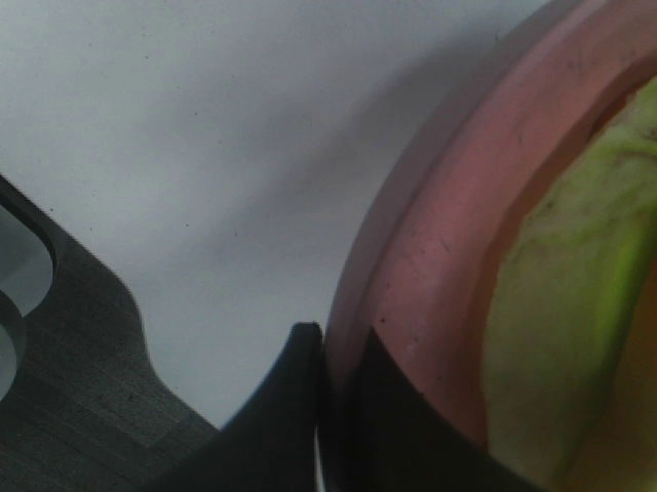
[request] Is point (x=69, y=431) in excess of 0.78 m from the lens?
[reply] yep
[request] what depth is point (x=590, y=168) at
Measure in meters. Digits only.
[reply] 0.128
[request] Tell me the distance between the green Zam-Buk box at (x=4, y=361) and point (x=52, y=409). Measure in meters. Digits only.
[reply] green Zam-Buk box not visible
